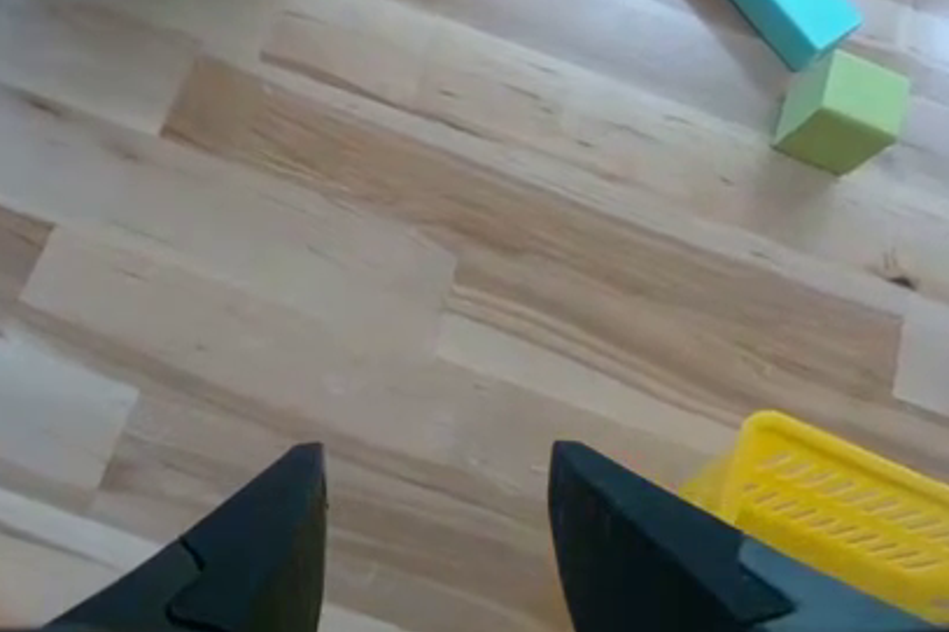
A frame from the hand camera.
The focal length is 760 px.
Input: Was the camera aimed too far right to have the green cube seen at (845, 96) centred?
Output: No
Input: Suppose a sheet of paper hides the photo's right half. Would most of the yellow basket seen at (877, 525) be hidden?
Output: Yes
